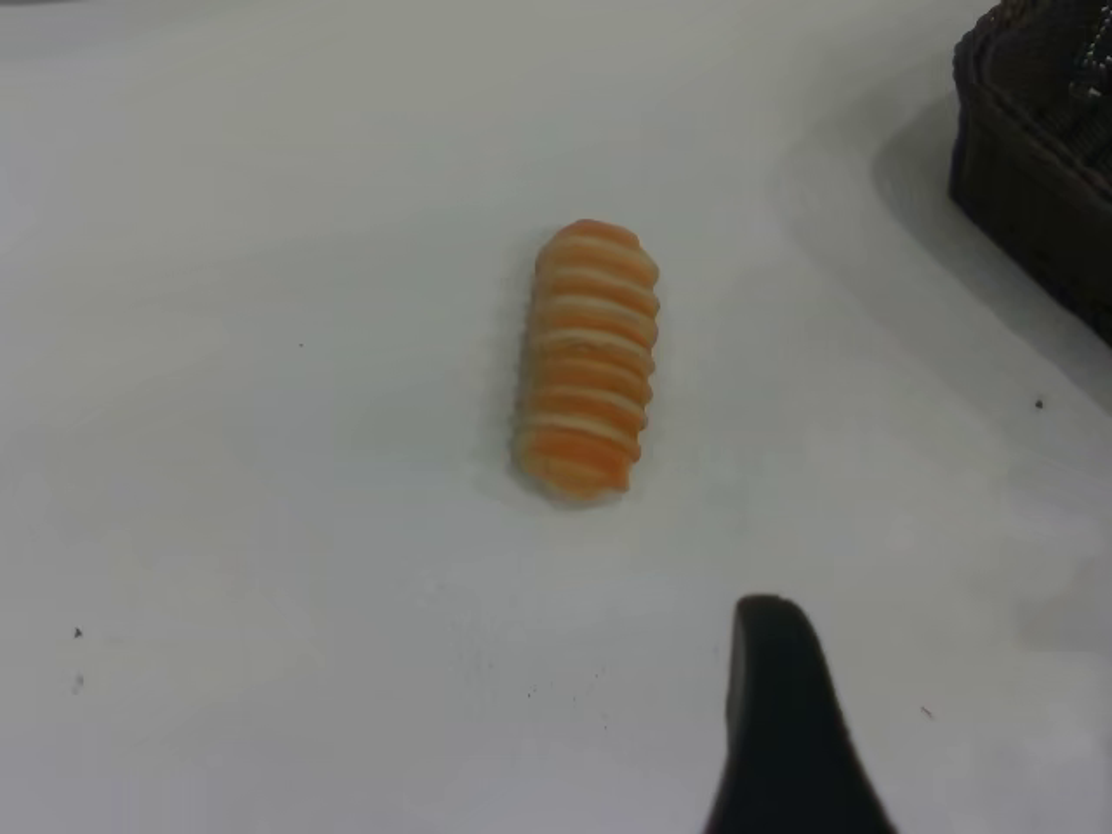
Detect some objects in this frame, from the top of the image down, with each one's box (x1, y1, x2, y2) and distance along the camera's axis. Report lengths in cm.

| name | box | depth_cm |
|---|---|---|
| black mesh basket | [950, 0, 1112, 344] | 51.4 |
| orange striped bread roll | [514, 221, 659, 500] | 49.9 |

